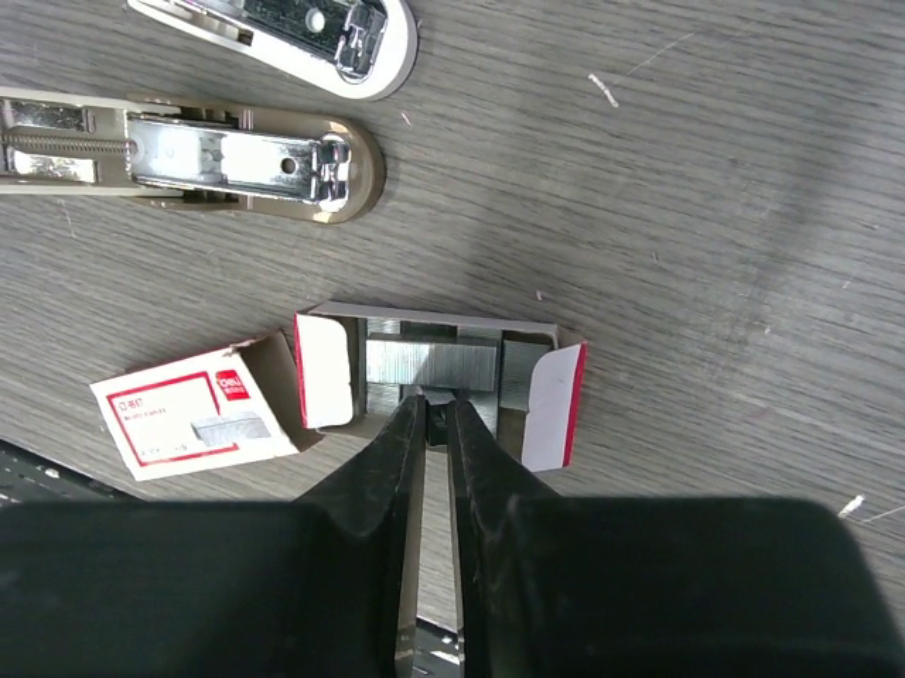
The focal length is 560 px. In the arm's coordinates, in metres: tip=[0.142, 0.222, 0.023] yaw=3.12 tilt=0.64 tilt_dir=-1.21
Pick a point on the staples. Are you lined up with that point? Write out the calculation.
Staples: pixel (431, 360)
Spot straight below the gripper: (451, 391)
Gap right in the image ≈ -0.001 m
Gap up in the image ≈ 0.013 m
Image right, in the arm's axes = (cos(yaw), sin(yaw)) = (cos(3.12), sin(3.12)) = (-1.000, 0.022)
Image up, in the arm's axes = (-sin(yaw), cos(yaw)) = (-0.022, -1.000)
Move = gap right × image right + gap up × image up = -0.001 × (-1.000, 0.022) + 0.013 × (-0.022, -1.000) = (0.001, -0.013) m
Target = tip + move = (0.142, 0.222) + (0.001, -0.013) = (0.143, 0.209) m
Length of the move = √(0.001² + (-0.013)²) = 0.013 m
Lined up (within 0.02 m)? 0.013 < 0.02, so yes
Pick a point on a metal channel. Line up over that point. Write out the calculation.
Metal channel: pixel (198, 156)
Spot straight below the gripper: (451, 391)
Gap right in the image ≈ -0.060 m
Gap up in the image ≈ 0.066 m
Image right, in the arm's axes = (cos(yaw), sin(yaw)) = (cos(3.12), sin(3.12)) = (-1.000, 0.022)
Image up, in the arm's axes = (-sin(yaw), cos(yaw)) = (-0.022, -1.000)
Move = gap right × image right + gap up × image up = -0.060 × (-1.000, 0.022) + 0.066 × (-0.022, -1.000) = (0.059, -0.067) m
Target = tip + move = (0.142, 0.222) + (0.059, -0.067) = (0.201, 0.155) m
Length of the move = √(0.059² + (-0.067)²) = 0.089 m
Lined up to begin with (within 0.02 m)? 0.089 ≥ 0.02, so no
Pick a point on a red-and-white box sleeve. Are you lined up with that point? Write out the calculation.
Red-and-white box sleeve: pixel (191, 410)
Spot straight below the gripper: (451, 391)
Gap right in the image ≈ -0.078 m
Gap up in the image ≈ -0.009 m
Image right, in the arm's axes = (cos(yaw), sin(yaw)) = (cos(3.12), sin(3.12)) = (-1.000, 0.022)
Image up, in the arm's axes = (-sin(yaw), cos(yaw)) = (-0.022, -1.000)
Move = gap right × image right + gap up × image up = -0.078 × (-1.000, 0.022) + (-0.009) × (-0.022, -1.000) = (0.078, 0.007) m
Target = tip + move = (0.142, 0.222) + (0.078, 0.007) = (0.220, 0.229) m
Length of the move = √(0.078² + 0.007²) = 0.078 m
Lined up (within 0.02 m)? 0.078 ≥ 0.02, so no
